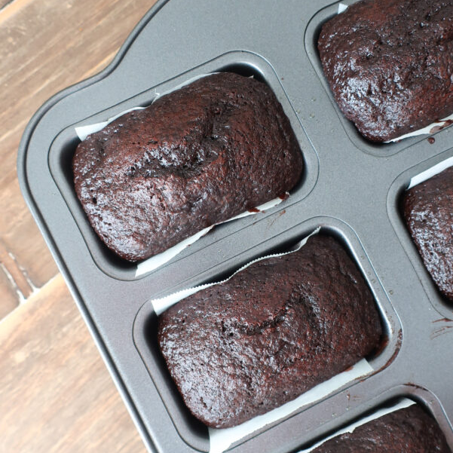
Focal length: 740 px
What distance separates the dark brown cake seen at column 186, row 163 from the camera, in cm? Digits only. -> 30.4
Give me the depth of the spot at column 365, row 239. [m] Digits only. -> 0.308
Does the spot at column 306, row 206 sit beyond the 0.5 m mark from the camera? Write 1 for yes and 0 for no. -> 0
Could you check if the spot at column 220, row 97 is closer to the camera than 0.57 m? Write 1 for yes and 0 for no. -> 1
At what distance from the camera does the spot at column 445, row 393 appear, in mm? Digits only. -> 302
